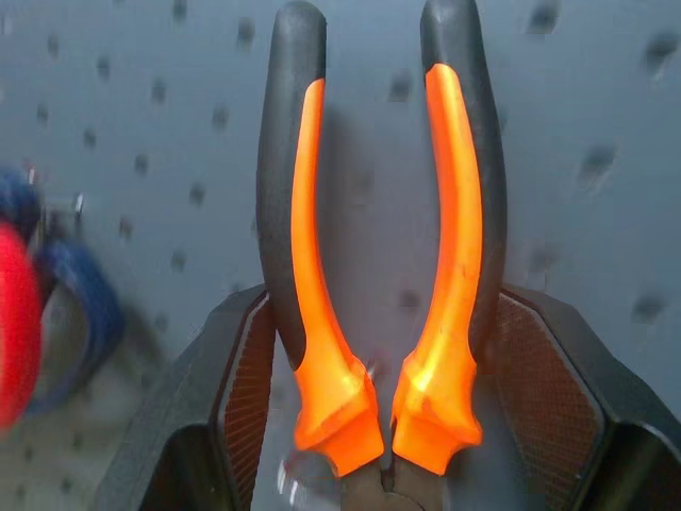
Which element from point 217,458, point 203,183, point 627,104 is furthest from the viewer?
point 203,183

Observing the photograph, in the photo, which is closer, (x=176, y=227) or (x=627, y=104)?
(x=627, y=104)

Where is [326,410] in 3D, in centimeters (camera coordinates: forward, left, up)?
(8.5, 0.2, -3.1)

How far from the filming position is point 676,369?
9.2cm

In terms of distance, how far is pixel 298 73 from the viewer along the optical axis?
0.083 meters

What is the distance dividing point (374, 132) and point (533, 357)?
6.4 cm

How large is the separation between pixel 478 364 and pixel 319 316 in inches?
1.37

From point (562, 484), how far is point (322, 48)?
0.090 m

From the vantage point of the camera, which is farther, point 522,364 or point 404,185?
point 404,185

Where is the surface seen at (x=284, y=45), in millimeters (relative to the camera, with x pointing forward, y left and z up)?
(84, 10, 43)

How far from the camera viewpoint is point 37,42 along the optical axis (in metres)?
0.138

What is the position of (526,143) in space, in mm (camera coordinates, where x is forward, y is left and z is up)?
(95, -44, 26)

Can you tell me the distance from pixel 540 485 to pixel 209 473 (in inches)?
2.13

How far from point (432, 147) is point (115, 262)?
0.340 ft

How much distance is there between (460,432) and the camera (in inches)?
3.37

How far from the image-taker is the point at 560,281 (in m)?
0.097

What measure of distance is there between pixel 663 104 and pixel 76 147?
162 millimetres

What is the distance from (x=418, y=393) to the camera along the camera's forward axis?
8.4 centimetres

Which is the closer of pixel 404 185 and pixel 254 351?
pixel 254 351

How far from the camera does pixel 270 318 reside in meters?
0.089

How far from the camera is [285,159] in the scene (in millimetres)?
82

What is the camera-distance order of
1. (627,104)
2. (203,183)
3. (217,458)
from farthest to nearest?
(203,183)
(627,104)
(217,458)

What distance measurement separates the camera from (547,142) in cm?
9.4
